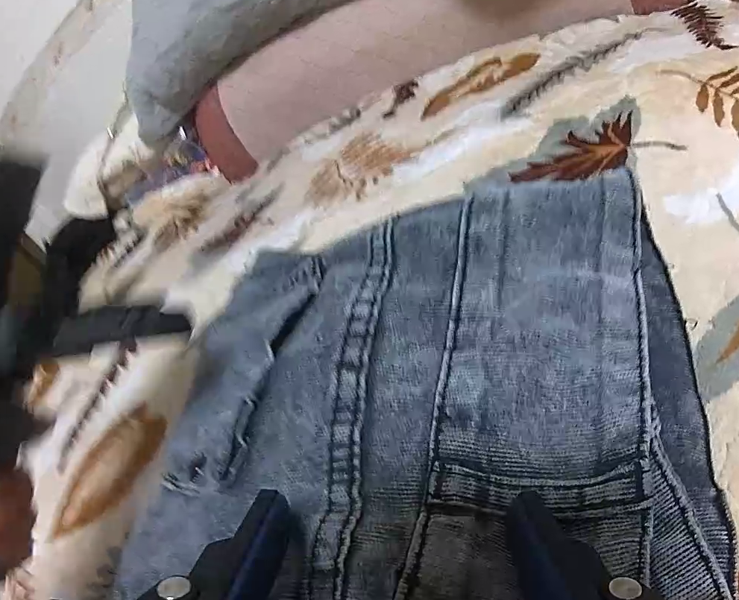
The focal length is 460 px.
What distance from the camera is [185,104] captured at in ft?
2.351

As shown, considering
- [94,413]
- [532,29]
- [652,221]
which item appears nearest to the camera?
[652,221]

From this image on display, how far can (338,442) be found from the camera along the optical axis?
0.142 m

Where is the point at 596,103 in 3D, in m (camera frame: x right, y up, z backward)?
(0.174, 0.164, -0.310)

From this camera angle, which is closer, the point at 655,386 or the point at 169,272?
the point at 655,386

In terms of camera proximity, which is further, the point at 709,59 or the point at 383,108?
the point at 383,108

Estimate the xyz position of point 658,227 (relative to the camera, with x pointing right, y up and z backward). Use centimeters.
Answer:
(14.3, 4.2, -19.6)

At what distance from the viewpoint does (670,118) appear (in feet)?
0.826

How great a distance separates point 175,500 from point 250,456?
0.076m

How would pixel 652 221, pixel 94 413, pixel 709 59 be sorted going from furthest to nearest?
pixel 94 413 > pixel 709 59 > pixel 652 221

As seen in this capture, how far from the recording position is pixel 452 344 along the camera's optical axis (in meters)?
0.149

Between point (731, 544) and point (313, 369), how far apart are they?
0.480ft

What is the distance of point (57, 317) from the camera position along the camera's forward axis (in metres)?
0.160

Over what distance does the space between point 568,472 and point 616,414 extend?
0.022 meters

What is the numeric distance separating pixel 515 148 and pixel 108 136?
83.8 centimetres

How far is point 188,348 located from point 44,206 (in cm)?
130.0

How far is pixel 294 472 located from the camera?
0.140m

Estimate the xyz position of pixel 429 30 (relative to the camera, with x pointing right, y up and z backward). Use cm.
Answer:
(7.5, 38.0, -55.6)

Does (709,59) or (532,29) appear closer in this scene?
(709,59)

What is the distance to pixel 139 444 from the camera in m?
0.310

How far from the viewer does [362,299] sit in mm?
176

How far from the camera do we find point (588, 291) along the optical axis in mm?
147

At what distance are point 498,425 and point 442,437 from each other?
1.7 cm
